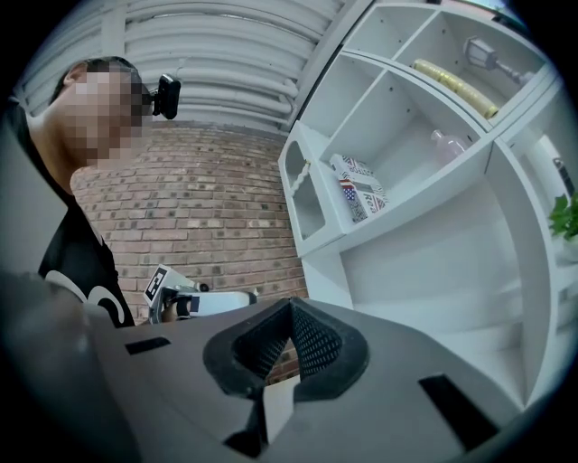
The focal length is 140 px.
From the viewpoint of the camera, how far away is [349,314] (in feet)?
0.250

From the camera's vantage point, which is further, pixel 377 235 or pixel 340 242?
pixel 377 235

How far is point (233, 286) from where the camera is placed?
572mm

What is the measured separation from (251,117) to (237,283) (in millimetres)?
1463

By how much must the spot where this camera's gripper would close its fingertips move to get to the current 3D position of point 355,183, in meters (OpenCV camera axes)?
(0.204, -0.194, 0.269)

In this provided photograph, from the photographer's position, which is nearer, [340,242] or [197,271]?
[340,242]

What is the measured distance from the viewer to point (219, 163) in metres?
0.810

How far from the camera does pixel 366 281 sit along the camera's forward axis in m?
0.603

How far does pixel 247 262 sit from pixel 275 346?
60.0 centimetres

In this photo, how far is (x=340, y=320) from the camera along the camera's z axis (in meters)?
0.069

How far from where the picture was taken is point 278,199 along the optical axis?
2.891ft

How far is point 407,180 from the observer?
391mm

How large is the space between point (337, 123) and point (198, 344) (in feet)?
3.008

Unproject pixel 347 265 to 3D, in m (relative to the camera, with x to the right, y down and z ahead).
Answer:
(0.320, 0.197, 0.714)

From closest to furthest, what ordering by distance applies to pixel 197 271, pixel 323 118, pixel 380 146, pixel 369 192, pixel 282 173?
pixel 369 192, pixel 380 146, pixel 197 271, pixel 323 118, pixel 282 173

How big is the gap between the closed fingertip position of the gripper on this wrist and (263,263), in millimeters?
593

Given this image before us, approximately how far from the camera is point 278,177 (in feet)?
3.174

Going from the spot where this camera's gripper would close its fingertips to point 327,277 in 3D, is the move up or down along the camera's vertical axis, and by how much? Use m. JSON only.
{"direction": "down", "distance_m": 0.176}

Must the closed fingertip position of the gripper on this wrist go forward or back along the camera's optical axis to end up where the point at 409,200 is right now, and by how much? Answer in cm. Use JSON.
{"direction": "forward", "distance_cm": 12.8}

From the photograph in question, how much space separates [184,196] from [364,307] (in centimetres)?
111.7

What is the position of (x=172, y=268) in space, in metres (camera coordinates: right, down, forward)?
(-0.518, 0.169, 0.486)

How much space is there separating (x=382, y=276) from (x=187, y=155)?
52.68 inches

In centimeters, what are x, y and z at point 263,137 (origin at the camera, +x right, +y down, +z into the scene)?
(-24.9, -87.6, 113.1)

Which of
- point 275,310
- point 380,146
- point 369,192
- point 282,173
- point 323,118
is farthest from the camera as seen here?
point 282,173

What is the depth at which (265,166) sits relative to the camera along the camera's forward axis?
0.959m

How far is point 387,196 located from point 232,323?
615 millimetres

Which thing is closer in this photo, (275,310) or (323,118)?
(275,310)
